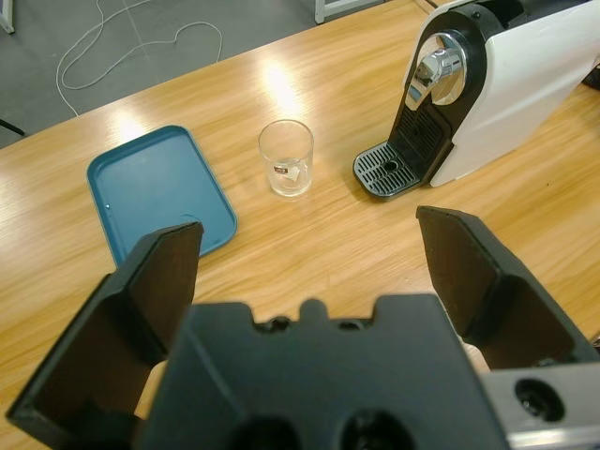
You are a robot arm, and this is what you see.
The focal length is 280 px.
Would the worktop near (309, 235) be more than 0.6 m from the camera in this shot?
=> No.
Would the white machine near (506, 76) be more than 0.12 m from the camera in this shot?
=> Yes.
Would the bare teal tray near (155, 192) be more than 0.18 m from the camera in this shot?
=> Yes.
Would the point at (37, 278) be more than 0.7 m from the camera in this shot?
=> No.
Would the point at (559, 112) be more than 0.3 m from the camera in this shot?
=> Yes.
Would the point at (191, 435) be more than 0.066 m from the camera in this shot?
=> No.
